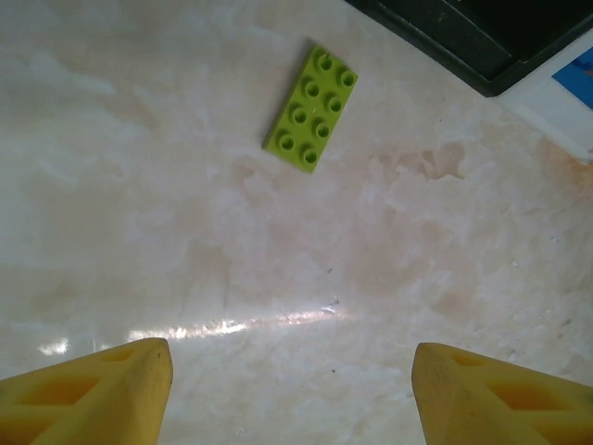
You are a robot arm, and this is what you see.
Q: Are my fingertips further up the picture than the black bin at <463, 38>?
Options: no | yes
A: no
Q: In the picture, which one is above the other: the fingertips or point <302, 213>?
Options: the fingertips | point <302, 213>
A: point <302, 213>
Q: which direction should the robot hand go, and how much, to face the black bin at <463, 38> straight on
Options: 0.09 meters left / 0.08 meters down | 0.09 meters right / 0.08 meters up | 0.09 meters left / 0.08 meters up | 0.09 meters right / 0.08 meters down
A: 0.09 meters right / 0.08 meters up
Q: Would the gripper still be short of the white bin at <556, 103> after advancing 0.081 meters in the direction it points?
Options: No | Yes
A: Yes
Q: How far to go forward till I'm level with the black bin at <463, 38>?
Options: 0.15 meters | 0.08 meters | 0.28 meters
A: 0.15 meters
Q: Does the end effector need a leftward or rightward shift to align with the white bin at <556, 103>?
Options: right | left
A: right
